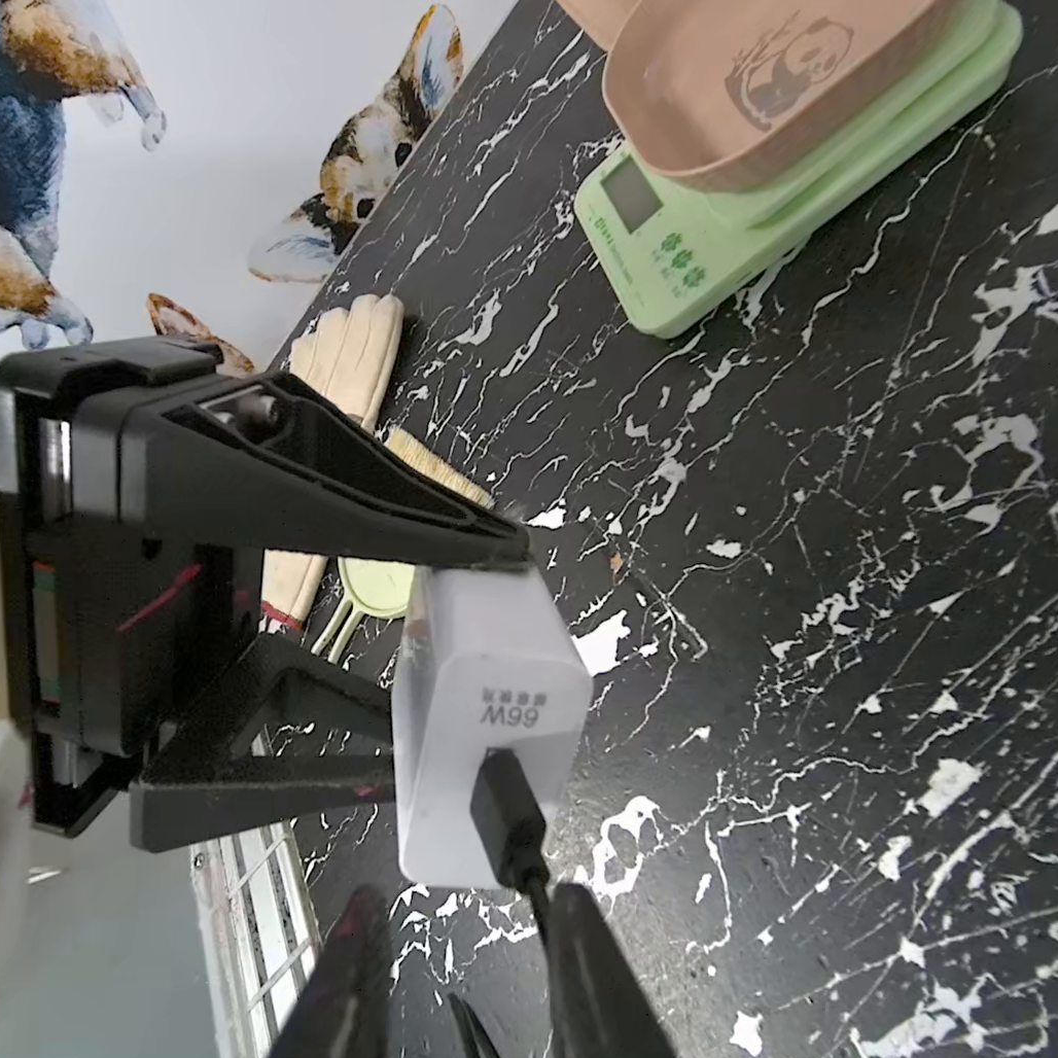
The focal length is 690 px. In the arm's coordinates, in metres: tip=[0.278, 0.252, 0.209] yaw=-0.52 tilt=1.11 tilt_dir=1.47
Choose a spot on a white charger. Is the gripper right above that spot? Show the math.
White charger: at (490, 688)
Spot straight below the gripper: (852, 933)
Offset right in the image: about -0.003 m
Offset up in the image: about 0.033 m
Image right, in the arm's axes = (cos(yaw), sin(yaw)) = (cos(-0.52), sin(-0.52)) = (0.868, -0.497)
Image up, in the arm's axes = (-sin(yaw), cos(yaw)) = (0.497, 0.868)
Move = offset right * image right + offset up * image up = -0.003 * (0.868, -0.497) + 0.033 * (0.497, 0.868) = (0.014, 0.030) m
Target = tip + move = (0.278, 0.252) + (0.014, 0.030) = (0.292, 0.282) m
Distance to move = sqrt(0.014^2 + 0.030^2) = 0.033 m
Lined up (within 0.02 m)? 0.033 >= 0.02, so no
